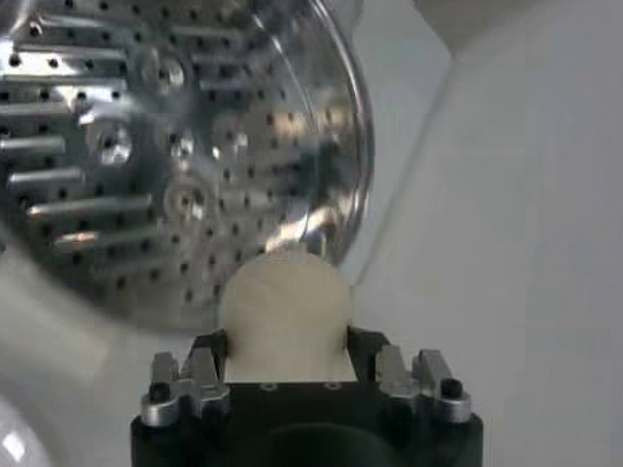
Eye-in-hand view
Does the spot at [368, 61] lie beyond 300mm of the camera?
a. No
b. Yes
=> b.
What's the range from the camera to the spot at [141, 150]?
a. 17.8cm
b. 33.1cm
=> b.
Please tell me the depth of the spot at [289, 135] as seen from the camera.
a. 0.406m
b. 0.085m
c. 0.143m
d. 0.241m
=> a.
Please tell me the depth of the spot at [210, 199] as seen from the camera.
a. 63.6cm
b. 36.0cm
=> b.
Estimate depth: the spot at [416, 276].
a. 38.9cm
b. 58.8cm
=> b.
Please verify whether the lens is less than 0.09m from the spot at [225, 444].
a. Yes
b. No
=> b.
